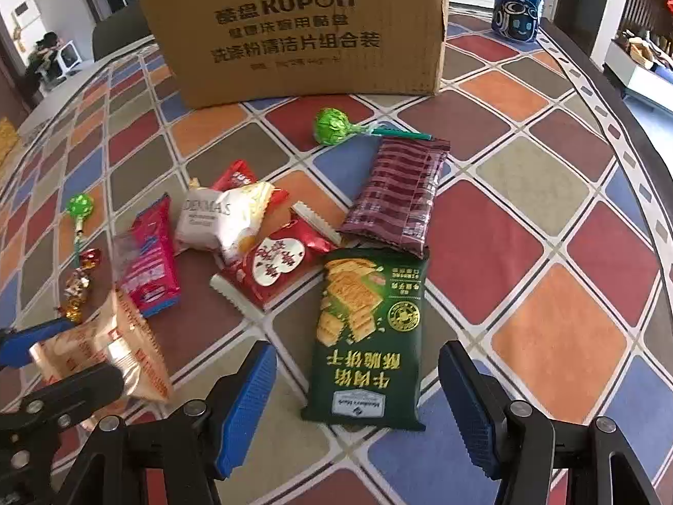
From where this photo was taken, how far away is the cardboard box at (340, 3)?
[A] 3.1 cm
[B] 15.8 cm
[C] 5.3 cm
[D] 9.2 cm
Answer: B
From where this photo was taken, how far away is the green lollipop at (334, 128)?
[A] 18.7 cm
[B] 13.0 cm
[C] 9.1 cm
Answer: A
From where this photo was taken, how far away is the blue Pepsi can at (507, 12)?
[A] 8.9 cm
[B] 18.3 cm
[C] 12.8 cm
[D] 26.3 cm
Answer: D
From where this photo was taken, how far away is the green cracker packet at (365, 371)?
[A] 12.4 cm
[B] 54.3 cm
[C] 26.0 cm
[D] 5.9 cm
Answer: A
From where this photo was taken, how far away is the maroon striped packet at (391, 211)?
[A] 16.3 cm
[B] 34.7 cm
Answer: A
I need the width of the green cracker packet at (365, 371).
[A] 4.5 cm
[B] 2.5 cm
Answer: A
